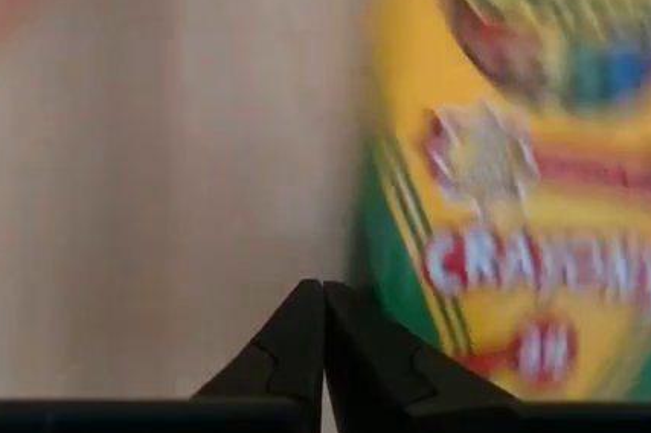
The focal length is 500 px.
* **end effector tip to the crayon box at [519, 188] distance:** 4.9 cm
